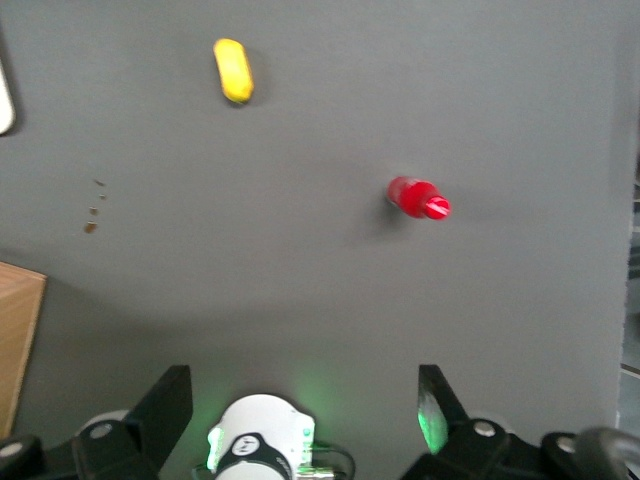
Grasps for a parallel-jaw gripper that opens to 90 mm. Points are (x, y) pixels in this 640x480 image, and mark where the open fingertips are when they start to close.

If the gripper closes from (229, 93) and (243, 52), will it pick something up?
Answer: No

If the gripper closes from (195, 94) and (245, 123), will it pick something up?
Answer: No

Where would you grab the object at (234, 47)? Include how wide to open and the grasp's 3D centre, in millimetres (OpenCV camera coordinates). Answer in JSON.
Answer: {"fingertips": [[216, 76], [256, 69]], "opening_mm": 59, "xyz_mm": [-126, -241, 550]}

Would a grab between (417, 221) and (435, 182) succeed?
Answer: Yes

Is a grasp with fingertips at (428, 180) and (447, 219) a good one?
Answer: Yes

